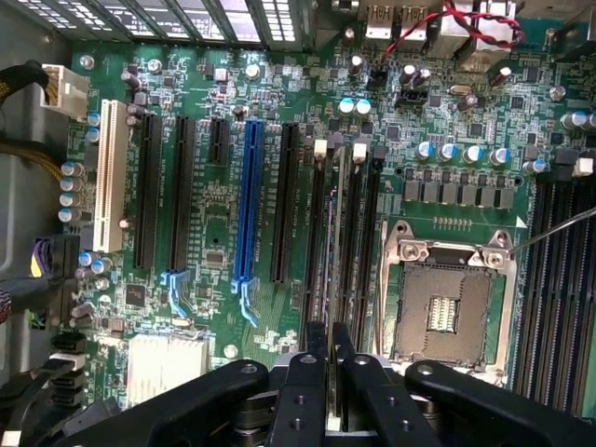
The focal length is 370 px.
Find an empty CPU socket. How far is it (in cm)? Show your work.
Pixel: (448, 299)
Opposite edges: (400, 308), (485, 318)
Size in pixels = √((485 - 400)² + (318 - 308)²) = 86 px
Actual size ≈ 4.8 cm
Distance from the camera = focal length · actual size / size in pixels = 370 · 4.8 / 86 = 20.7 cm
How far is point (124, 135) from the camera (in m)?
0.210
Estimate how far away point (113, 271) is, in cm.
22.2
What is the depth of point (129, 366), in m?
0.211
